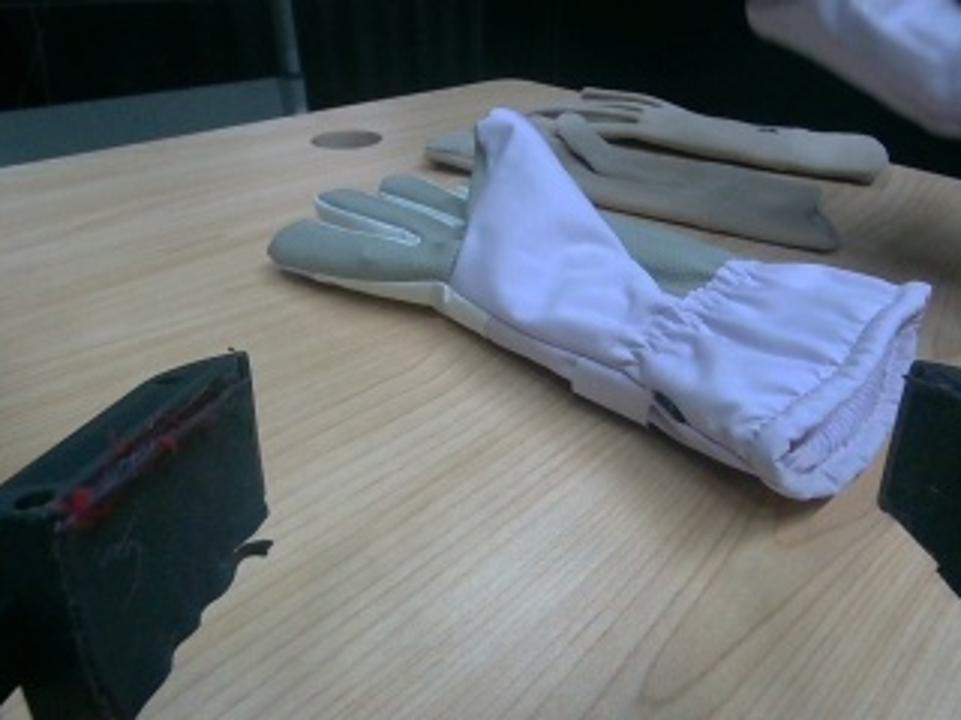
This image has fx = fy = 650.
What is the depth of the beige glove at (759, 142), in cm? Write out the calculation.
True span ~ 22.9 cm
Opposite edges: (558, 105), (883, 165)
Apparent span = sqrt((883 - 558)**2 + (165 - 105)**2) = 330 px
Depth = focal length * true span / apparent span = 650 * 22.9 / 330 = 45.1 cm
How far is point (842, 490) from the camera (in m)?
0.183
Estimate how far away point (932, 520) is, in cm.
7.5
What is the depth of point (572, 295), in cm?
21.4
